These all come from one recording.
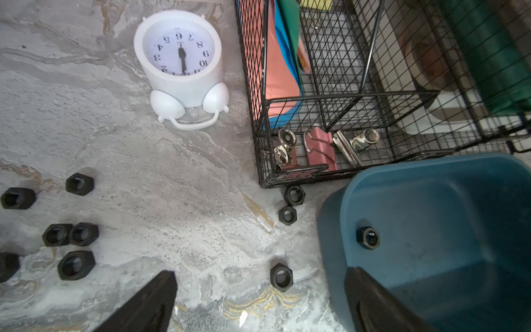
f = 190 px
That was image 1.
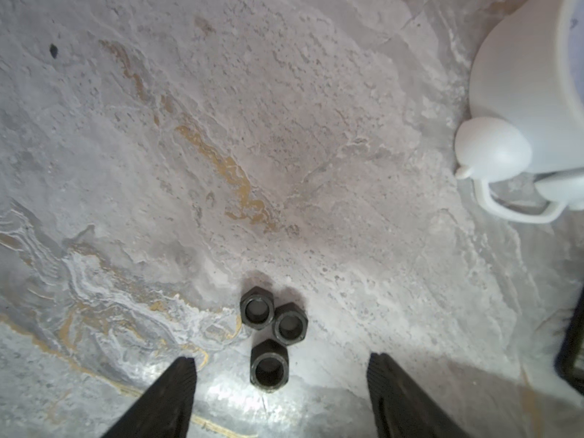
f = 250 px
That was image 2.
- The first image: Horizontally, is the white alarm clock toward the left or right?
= left
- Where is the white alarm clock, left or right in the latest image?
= right
